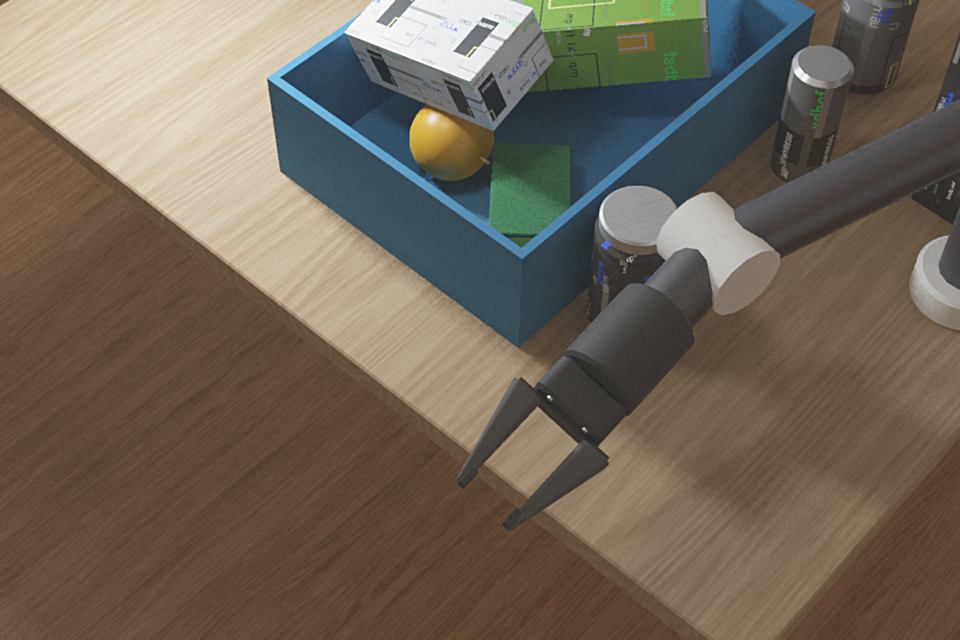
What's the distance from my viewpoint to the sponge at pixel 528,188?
1.38 meters
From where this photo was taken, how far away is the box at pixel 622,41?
1.40 meters
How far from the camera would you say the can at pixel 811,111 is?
1.35 meters
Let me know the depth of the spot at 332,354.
1.33 meters
